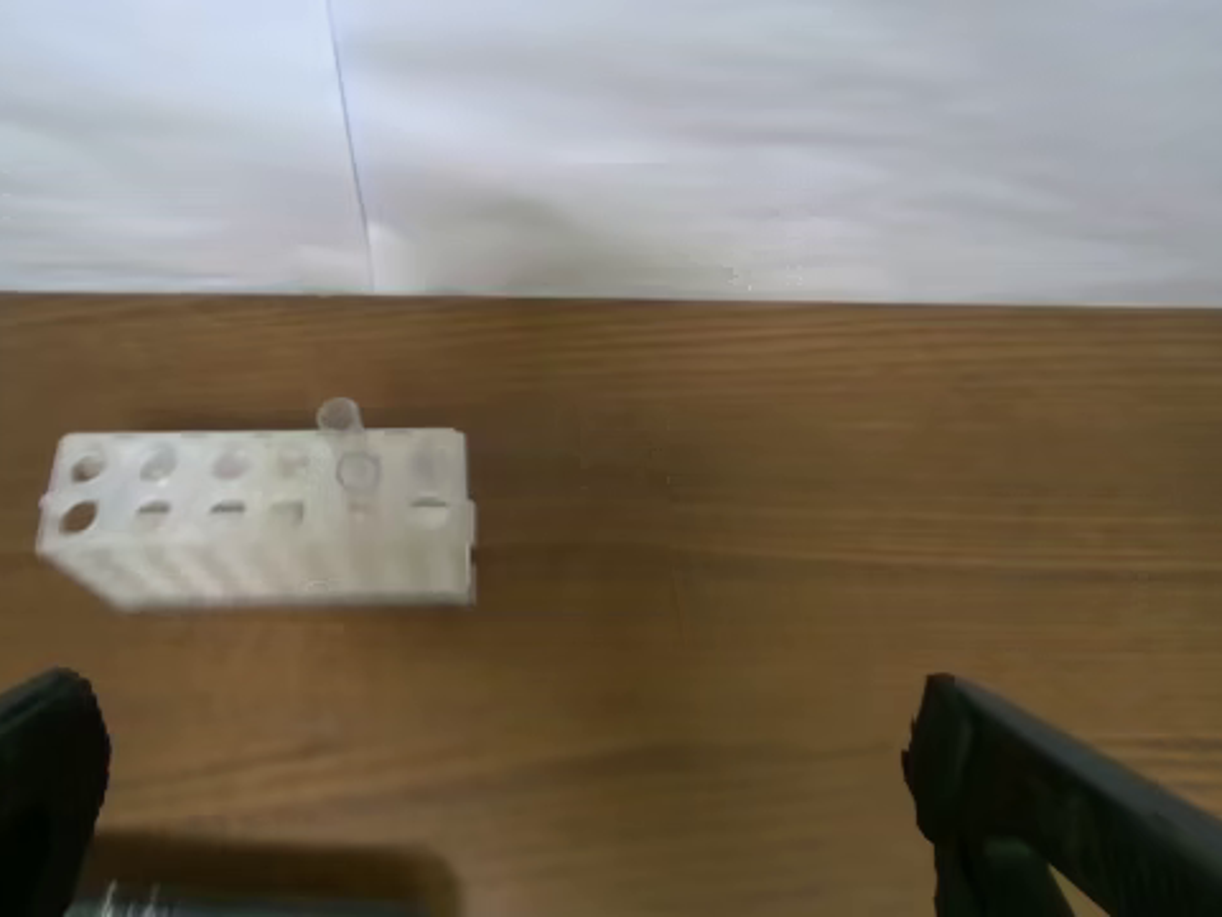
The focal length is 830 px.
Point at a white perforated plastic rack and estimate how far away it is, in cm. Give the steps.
Pixel: (283, 518)
Edge pixels: (41, 510), (466, 500)
Size in pixels = √((466 - 41)² + (510 - 500)²) = 425 px
True size ≈ 18.7 cm
Distance = focal length × true size / size in pixels = 830 × 18.7 / 425 = 36.5 cm
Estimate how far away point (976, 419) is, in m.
0.489
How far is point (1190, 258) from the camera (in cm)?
48.0
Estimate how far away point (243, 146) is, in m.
0.410
